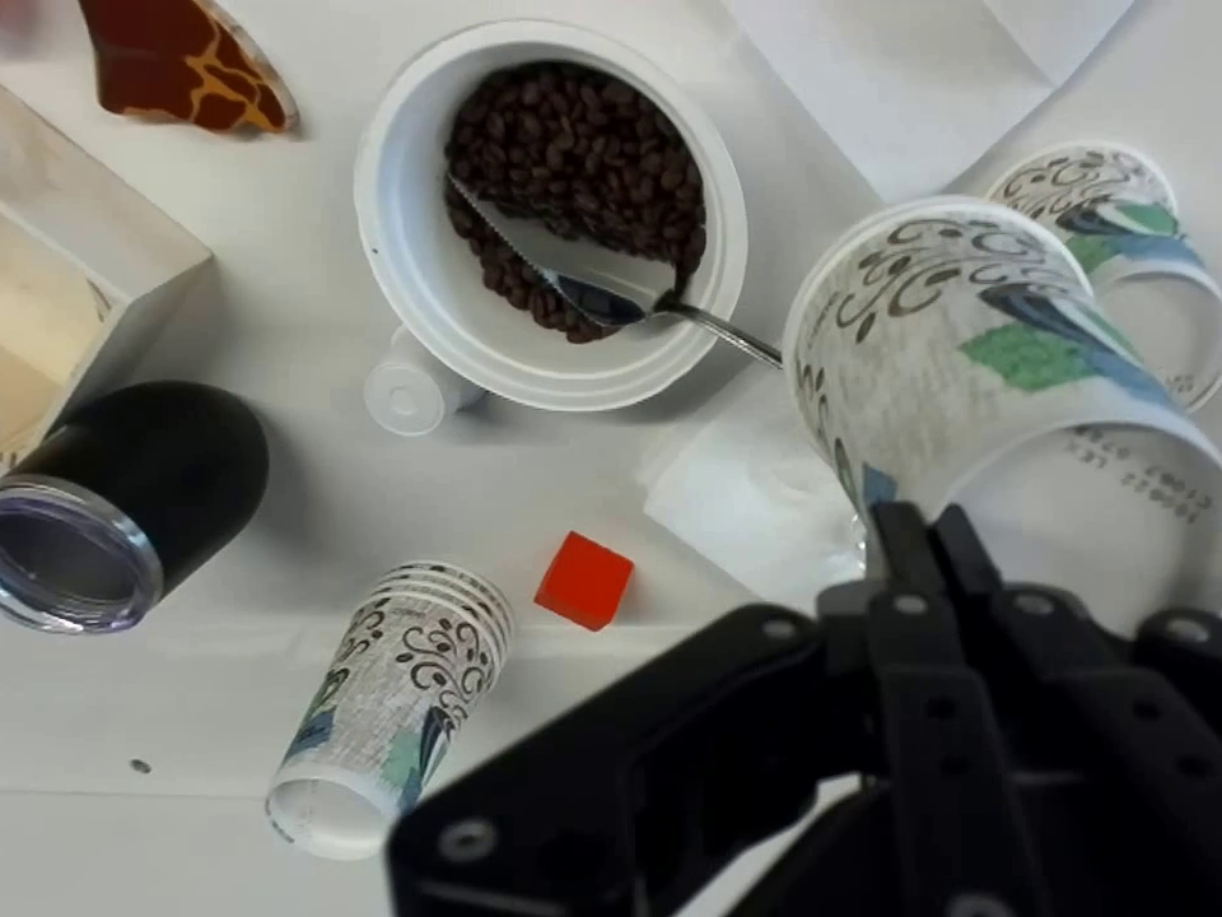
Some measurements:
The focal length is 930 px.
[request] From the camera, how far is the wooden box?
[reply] The range from the camera to the wooden box is 464 millimeters.
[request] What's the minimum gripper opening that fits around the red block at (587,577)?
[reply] The red block at (587,577) has a width of 42 millimeters.
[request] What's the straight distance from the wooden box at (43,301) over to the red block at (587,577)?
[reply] As the crow flies, the wooden box at (43,301) to the red block at (587,577) is 302 millimeters.
